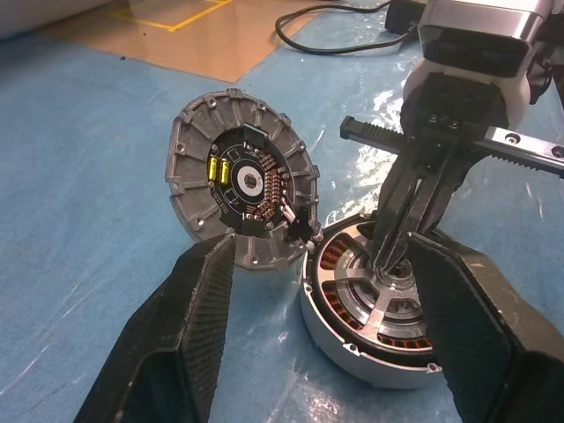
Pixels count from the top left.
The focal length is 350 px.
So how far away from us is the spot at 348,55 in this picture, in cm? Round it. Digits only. 45
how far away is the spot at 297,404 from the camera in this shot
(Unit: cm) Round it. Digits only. 16
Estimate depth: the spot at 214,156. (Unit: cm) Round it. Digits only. 16
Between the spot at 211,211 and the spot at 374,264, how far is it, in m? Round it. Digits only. 0.08
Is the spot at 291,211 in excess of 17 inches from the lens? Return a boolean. false
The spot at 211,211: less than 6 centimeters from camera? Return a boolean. false
